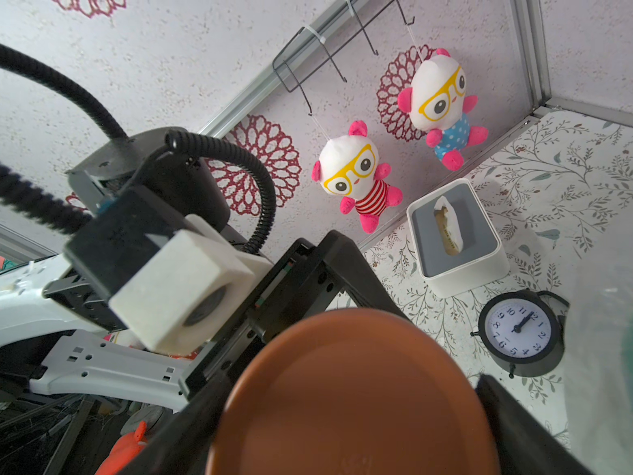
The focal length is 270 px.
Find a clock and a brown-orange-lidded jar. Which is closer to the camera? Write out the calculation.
Clock: pixel (520, 328), depth ≈ 33.5 cm
Brown-orange-lidded jar: pixel (352, 406), depth ≈ 7.2 cm
Comparison: 7.2 < 33.5
Closer to the camera: brown-orange-lidded jar
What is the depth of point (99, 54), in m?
0.42
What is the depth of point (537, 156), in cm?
50.9
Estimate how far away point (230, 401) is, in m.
0.07
